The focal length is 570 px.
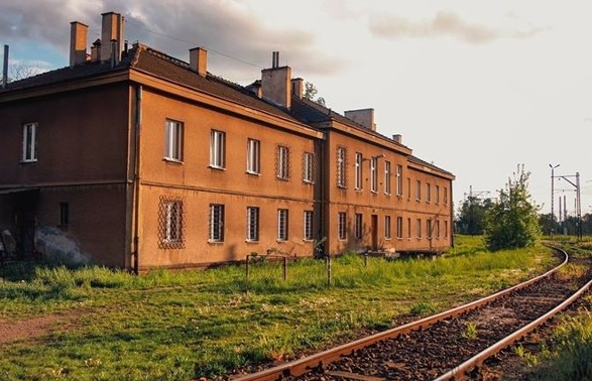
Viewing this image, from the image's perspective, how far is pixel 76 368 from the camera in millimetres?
6887

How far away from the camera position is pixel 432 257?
2875cm

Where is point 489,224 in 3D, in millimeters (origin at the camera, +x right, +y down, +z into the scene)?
(12152, 2121, 35201)

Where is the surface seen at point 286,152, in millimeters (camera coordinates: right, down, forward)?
(-408, -1729, 26155)

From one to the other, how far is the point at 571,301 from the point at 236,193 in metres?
13.3

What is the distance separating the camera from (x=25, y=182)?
20503 millimetres

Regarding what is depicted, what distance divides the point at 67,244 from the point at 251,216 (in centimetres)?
755

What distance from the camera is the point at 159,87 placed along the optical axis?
19007mm

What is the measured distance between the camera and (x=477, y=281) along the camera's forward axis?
17.3m

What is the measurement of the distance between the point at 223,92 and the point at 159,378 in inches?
740

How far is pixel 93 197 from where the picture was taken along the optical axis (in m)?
18.7

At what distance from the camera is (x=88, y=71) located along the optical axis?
2098 centimetres

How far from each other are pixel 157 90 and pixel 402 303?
444 inches

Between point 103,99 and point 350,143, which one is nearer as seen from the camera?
point 103,99

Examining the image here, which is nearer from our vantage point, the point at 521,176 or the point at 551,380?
the point at 551,380

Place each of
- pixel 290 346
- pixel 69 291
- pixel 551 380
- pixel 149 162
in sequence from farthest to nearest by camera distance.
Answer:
pixel 149 162, pixel 69 291, pixel 290 346, pixel 551 380

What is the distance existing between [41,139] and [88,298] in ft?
30.3

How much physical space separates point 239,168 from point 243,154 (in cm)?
67

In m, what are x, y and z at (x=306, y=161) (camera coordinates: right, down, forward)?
(0.50, -1.38, 27.54)

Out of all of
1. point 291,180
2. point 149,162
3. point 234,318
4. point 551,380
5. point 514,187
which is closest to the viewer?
point 551,380

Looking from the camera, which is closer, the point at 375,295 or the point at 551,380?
the point at 551,380

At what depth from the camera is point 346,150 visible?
3023 centimetres

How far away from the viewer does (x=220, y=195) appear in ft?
71.3
